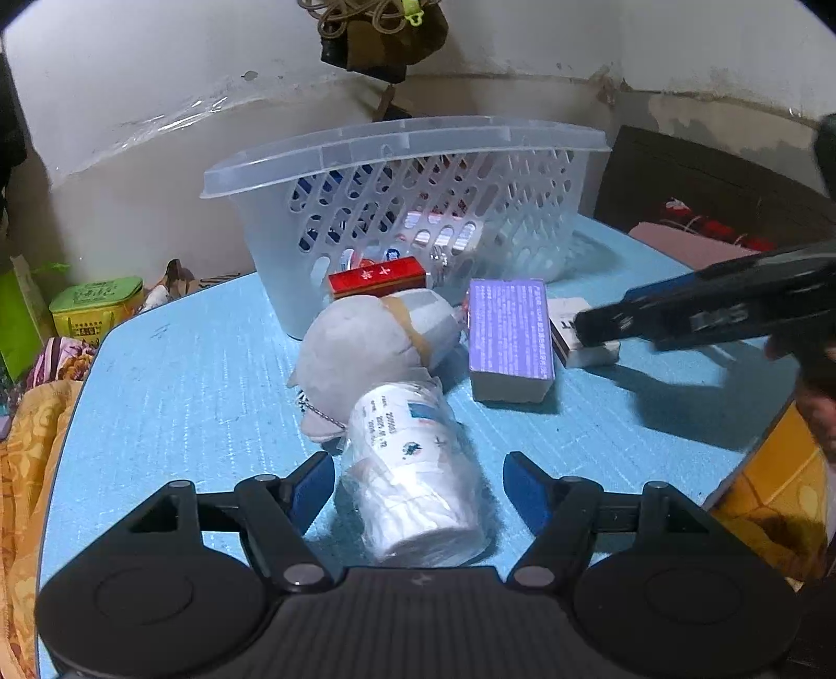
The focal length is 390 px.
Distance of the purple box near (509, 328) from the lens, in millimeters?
173 mm.
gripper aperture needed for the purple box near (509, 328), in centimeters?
3.8 cm.
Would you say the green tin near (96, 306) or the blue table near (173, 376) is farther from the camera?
The green tin.
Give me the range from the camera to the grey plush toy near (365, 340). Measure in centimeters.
16.5 cm.
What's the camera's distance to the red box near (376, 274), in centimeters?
21.7 cm.
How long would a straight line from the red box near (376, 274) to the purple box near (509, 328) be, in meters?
0.086 m.
